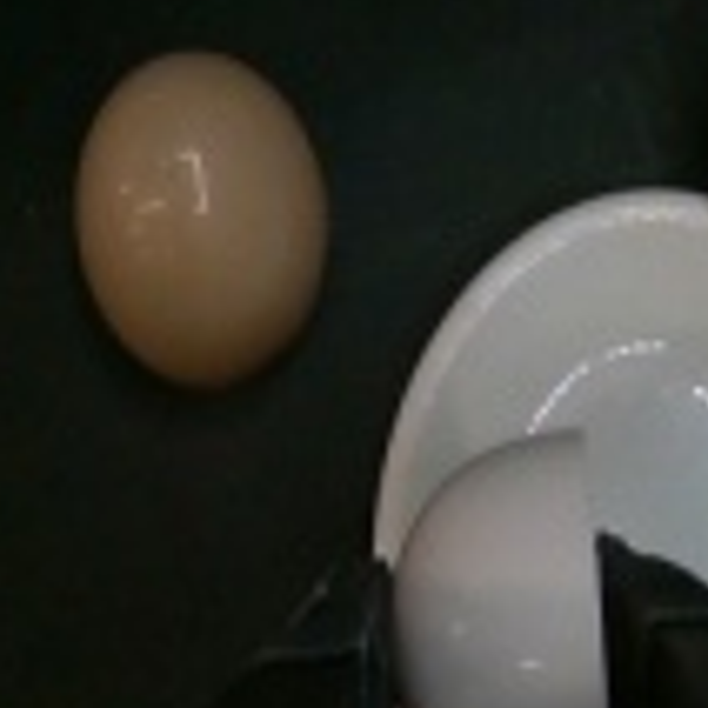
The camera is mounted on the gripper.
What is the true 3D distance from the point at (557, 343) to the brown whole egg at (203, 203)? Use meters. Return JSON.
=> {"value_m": 0.074}
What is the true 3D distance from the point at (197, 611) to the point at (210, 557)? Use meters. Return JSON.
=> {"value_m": 0.009}
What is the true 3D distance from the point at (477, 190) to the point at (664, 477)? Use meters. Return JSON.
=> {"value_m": 0.062}
